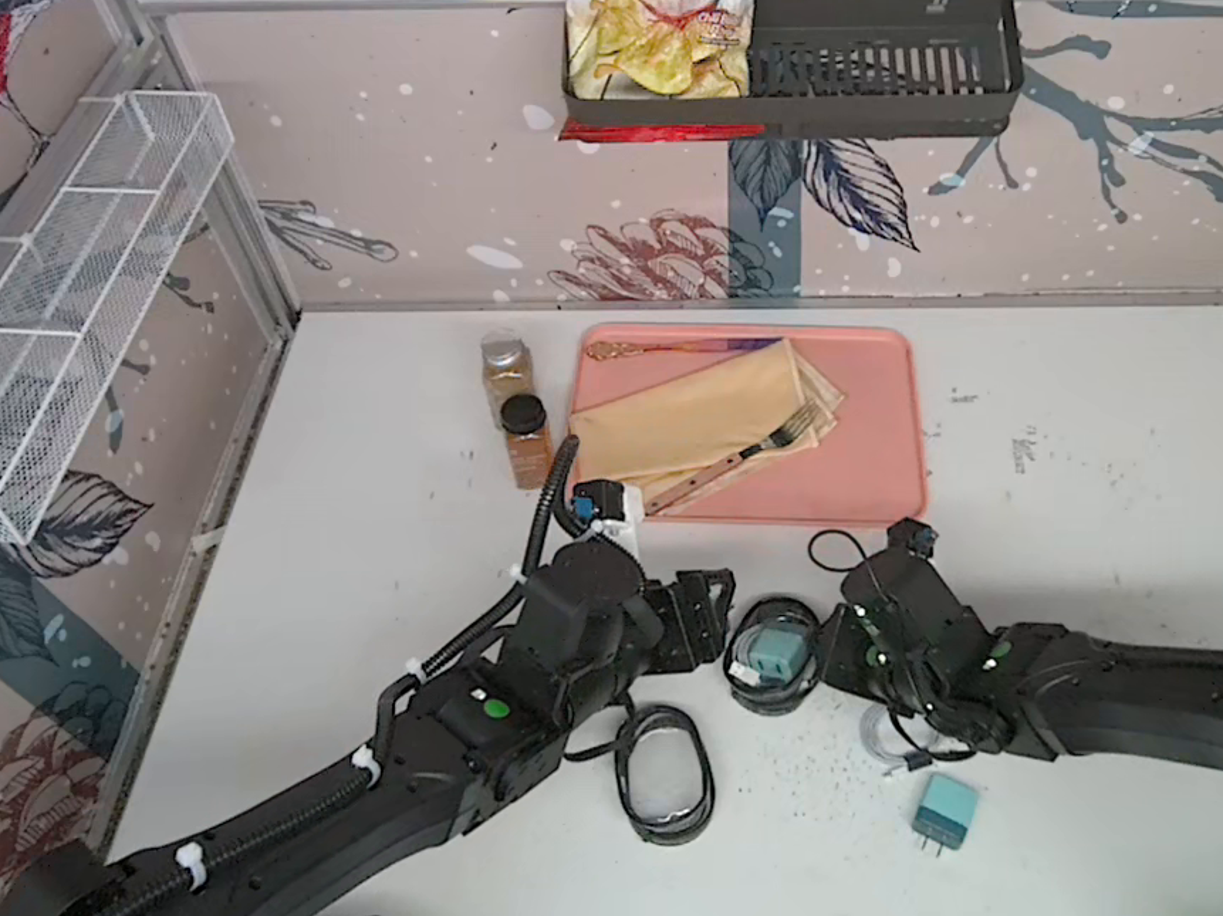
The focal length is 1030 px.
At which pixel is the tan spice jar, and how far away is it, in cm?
(507, 364), 104.5 cm
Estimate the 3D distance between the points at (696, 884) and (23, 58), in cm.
86.3
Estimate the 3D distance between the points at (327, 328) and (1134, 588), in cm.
93.0
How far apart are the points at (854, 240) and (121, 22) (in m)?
0.777
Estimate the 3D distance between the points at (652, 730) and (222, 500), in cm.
55.2
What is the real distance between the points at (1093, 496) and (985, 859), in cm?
39.2
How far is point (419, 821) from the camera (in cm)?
54.6
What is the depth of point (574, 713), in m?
0.653
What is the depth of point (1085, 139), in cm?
111.7
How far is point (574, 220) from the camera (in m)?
1.189
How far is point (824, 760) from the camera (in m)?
0.881
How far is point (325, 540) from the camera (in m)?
1.036
